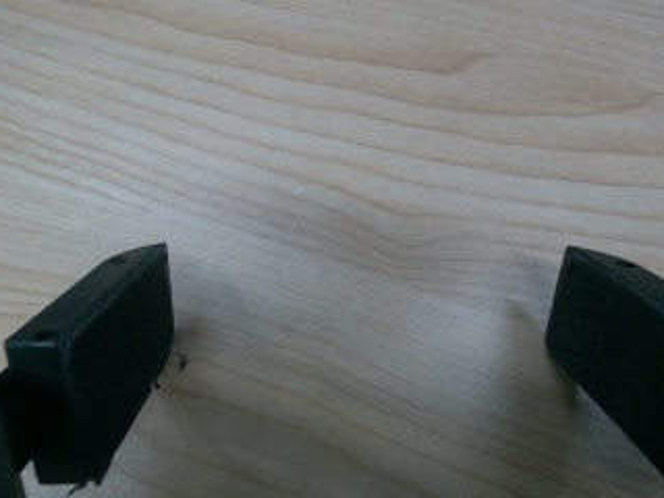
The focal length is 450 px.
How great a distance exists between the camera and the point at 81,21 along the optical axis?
14.8 centimetres

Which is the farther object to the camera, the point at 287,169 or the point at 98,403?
the point at 287,169

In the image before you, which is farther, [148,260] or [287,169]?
[287,169]

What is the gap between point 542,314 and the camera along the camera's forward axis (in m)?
0.109

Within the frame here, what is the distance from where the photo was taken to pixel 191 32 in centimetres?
14.8

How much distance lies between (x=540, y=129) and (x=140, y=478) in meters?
0.137

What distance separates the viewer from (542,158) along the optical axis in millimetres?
129

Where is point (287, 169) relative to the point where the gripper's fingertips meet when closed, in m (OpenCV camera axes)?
(-0.017, -0.029, 0.012)

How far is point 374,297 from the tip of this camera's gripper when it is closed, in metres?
0.008

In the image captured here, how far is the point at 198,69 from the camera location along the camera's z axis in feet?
0.461

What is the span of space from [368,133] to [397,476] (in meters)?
0.089

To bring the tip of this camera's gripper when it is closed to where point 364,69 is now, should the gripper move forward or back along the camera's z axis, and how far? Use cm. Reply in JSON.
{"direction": "forward", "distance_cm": 3.0}

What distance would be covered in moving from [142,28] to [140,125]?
0.043m

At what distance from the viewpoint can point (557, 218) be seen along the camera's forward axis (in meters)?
0.121

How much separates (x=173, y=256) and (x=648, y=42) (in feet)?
0.542

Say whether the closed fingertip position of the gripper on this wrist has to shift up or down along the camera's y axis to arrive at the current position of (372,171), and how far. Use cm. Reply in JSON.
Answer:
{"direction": "up", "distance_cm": 2.8}

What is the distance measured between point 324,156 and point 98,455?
0.090 metres

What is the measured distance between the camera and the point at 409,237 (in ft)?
0.383

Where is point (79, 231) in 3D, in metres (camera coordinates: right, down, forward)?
(-0.065, -0.005, 0.114)

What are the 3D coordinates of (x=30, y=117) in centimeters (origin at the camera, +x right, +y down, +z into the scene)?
(-9.0, -3.9, 13.0)

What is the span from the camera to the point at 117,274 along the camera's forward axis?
0.245ft

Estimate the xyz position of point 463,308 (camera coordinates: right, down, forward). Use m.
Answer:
(0.031, 0.014, 0.109)

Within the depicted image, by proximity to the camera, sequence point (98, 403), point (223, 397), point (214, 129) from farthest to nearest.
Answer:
point (214, 129), point (223, 397), point (98, 403)

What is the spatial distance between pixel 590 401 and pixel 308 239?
0.074 m

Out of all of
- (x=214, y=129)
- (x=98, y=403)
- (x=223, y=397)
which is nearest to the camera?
(x=98, y=403)

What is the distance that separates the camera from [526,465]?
9.5 cm

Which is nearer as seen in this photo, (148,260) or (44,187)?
(148,260)
